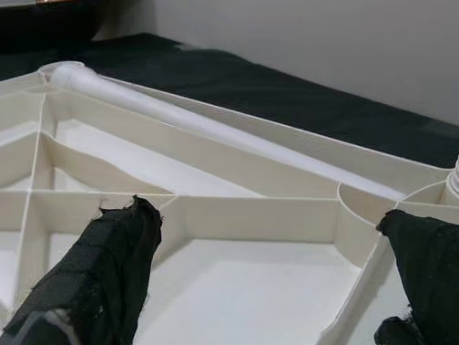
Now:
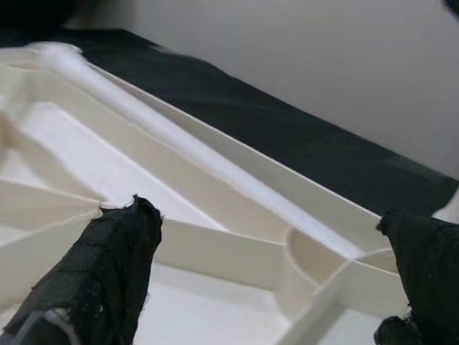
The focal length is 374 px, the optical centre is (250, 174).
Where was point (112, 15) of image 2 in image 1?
[136, 21]
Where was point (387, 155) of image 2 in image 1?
[420, 122]
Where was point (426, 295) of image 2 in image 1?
on the gripper
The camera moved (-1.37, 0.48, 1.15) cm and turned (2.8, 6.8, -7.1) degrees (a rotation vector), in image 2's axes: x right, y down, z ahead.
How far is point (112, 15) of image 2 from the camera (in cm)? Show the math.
Same point in image 1: (136, 21)
Lens distortion: small
Without the rotation = (136, 21) rotated by (-2.8, -6.8, 7.1) degrees = (108, 20)
Disparity in y = 20 - 15 = 5 px, too small to triangulate
Depth by eye: about 83.4 cm
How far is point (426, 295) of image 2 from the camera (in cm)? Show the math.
Same point in image 1: it moves with the camera, so can't triangulate
Depth by eye: about 8.2 cm
